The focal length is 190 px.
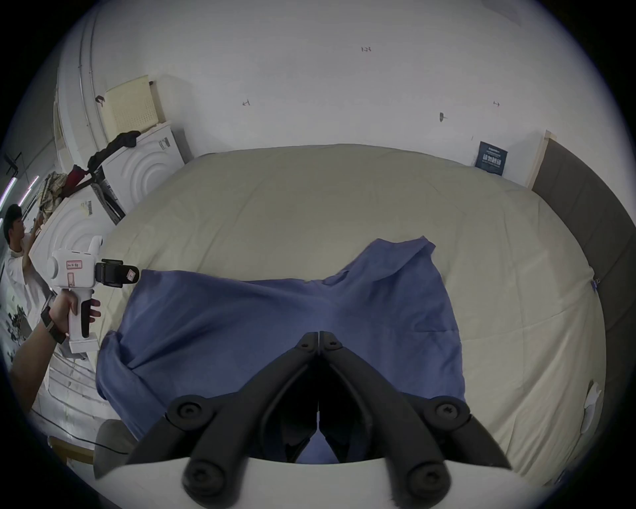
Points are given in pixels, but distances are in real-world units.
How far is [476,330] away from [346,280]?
21.8 cm

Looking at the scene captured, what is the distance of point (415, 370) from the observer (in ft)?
0.607

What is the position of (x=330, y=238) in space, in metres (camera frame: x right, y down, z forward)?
(0.023, -0.031, 0.345)

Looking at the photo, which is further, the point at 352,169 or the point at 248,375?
the point at 352,169

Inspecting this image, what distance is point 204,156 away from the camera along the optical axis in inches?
37.45

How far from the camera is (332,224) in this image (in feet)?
1.218

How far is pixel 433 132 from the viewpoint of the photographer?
0.630 meters

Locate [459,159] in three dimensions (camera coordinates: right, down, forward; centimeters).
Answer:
(68.5, -45.8, 66.4)

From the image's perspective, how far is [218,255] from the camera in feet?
1.128

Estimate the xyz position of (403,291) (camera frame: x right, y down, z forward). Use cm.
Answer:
(12.4, 5.3, 25.0)

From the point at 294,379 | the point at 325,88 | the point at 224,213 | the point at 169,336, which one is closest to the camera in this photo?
the point at 294,379

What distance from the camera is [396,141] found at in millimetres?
728

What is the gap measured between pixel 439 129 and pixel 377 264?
0.809 metres

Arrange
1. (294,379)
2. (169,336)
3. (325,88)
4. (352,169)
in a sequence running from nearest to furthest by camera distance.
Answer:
1. (294,379)
2. (169,336)
3. (352,169)
4. (325,88)

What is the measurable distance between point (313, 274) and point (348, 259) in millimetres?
64

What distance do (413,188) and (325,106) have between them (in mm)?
614

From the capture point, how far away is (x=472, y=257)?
280 millimetres

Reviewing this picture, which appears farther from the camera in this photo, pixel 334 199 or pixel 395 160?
pixel 395 160

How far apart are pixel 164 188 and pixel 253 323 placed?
3.010 ft

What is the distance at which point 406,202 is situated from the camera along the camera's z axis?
1.321 feet

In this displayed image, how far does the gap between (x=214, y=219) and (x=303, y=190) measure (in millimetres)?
245

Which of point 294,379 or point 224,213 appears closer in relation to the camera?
point 294,379

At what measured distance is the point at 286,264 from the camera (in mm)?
315
